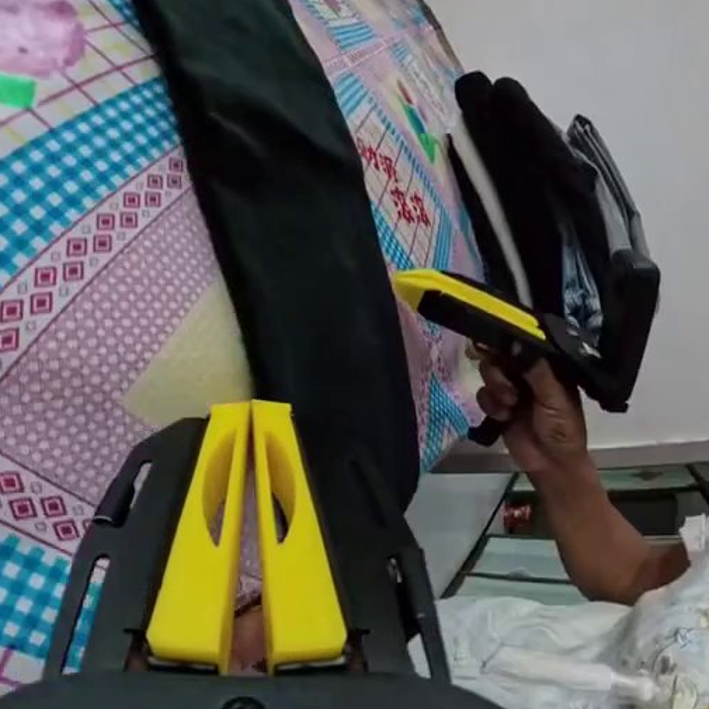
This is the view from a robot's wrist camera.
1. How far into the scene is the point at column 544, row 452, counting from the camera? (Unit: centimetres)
26.5 centimetres from the camera.
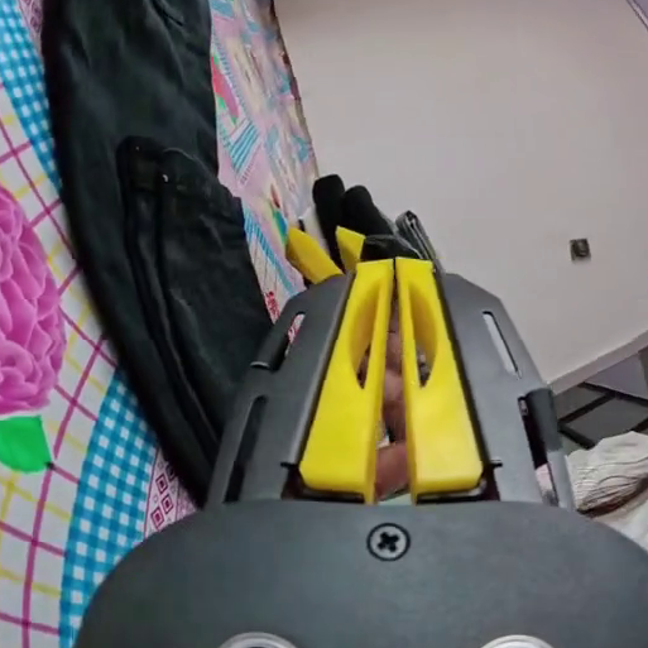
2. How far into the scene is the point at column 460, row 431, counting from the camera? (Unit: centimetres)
7.0 centimetres from the camera.
